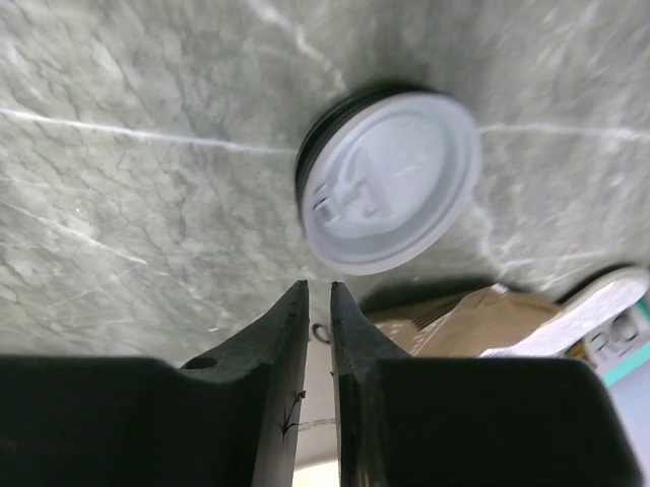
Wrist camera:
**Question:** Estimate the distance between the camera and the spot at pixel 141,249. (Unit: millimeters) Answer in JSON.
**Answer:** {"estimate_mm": 216}

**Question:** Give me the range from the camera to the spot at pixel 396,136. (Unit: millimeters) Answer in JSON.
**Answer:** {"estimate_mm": 181}

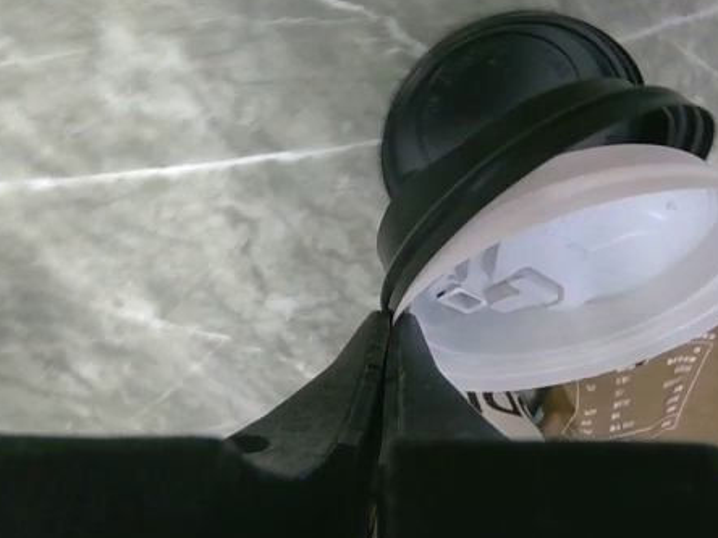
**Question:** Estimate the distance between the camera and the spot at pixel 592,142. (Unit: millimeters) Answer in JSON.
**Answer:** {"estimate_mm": 129}

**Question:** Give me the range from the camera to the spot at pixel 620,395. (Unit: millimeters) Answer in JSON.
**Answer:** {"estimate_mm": 297}

